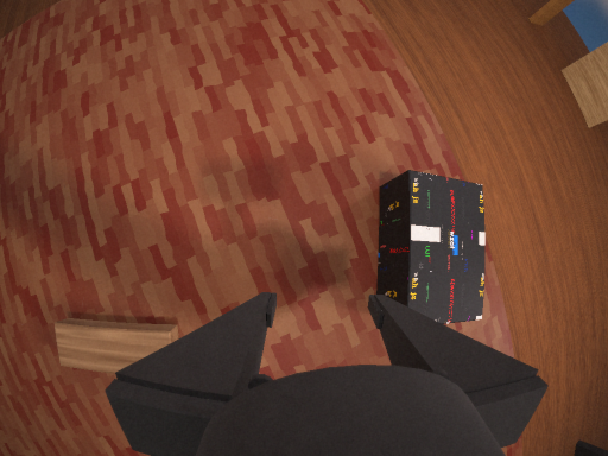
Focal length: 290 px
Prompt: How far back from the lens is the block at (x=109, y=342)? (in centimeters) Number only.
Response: 16.4

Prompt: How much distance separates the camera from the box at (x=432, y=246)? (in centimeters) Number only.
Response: 18.8

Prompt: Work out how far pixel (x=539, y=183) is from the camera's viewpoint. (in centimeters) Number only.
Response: 119.9

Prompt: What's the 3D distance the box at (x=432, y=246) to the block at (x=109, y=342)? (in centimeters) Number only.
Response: 23.9

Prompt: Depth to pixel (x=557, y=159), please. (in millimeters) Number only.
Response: 1273

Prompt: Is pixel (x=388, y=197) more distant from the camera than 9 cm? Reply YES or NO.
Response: YES

